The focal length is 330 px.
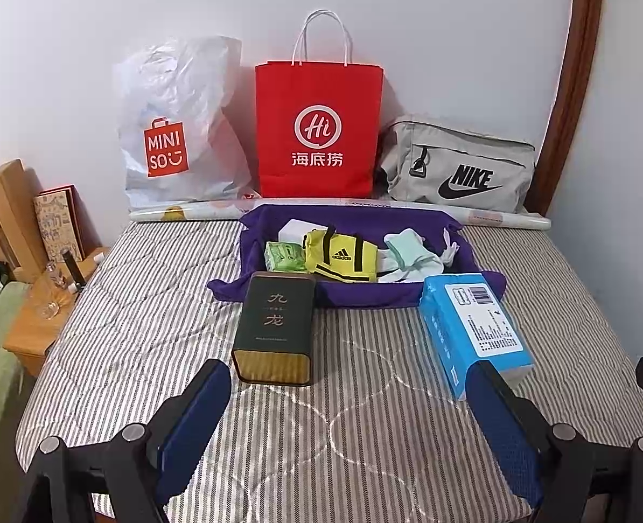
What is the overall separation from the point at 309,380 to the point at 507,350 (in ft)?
0.733

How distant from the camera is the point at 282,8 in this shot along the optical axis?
0.514m

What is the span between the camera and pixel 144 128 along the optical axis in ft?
1.658

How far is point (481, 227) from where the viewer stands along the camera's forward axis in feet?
2.056

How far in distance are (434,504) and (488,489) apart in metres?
0.061

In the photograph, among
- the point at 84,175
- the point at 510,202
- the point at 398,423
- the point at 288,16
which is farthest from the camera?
the point at 84,175

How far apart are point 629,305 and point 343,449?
2.151ft

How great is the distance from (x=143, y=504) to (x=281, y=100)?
0.599 m

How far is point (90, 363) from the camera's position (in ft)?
1.126

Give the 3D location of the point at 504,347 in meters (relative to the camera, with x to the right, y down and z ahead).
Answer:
(0.201, 0.094, 0.317)

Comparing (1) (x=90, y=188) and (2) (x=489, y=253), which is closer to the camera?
(2) (x=489, y=253)

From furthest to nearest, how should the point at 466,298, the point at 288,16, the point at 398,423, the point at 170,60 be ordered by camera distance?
the point at 288,16
the point at 170,60
the point at 466,298
the point at 398,423

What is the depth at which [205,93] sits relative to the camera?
19.42 inches

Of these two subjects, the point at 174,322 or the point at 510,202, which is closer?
the point at 174,322

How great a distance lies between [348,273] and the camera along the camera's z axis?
0.450 metres

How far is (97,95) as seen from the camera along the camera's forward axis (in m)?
0.573

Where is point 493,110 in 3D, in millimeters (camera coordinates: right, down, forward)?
(402, -369, 656)

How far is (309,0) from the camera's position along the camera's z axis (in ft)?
1.659

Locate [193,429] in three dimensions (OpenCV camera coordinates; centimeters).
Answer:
(-3.7, 4.6, 8.0)

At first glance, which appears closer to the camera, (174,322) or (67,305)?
(174,322)

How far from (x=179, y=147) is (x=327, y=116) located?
270mm

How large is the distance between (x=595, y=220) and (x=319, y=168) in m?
0.646

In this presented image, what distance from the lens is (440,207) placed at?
0.609 meters
